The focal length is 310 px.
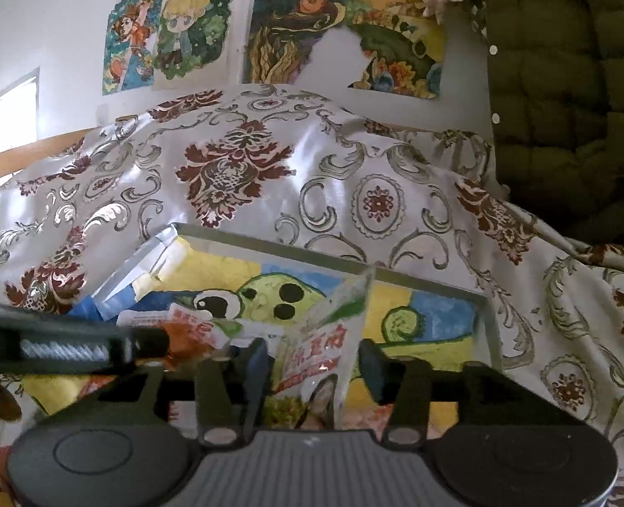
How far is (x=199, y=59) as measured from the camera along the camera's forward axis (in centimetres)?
74.2

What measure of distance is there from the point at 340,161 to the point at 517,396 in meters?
0.366

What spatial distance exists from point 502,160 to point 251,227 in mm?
455

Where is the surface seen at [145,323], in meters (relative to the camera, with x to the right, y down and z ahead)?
(-0.153, 0.063, 0.253)

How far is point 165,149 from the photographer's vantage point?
41.0 centimetres

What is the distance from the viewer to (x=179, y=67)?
2.482 ft

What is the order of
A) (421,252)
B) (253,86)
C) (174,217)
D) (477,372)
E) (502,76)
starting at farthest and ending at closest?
(253,86)
(502,76)
(174,217)
(421,252)
(477,372)

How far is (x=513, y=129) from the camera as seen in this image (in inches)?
17.18

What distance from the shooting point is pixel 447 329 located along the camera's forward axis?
10.29 inches

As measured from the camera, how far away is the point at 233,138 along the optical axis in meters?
0.423

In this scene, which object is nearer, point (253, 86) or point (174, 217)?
point (174, 217)

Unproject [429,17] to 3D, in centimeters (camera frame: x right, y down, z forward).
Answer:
(30.4, -62.2, 60.2)

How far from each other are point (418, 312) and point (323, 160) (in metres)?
0.228

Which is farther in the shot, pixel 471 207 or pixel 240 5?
pixel 240 5

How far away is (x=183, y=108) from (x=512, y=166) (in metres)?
0.627

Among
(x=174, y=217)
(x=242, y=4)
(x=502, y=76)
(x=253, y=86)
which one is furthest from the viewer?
(x=242, y=4)

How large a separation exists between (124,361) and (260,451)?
0.069 metres

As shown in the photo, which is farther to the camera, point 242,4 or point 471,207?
point 242,4

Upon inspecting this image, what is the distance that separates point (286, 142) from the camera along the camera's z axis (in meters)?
0.409

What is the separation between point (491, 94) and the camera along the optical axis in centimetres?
46.5

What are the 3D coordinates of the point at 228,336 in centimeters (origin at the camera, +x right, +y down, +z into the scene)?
(-6.8, 6.7, 24.2)

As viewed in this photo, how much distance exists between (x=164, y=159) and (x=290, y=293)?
277 mm

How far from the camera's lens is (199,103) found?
54.4cm
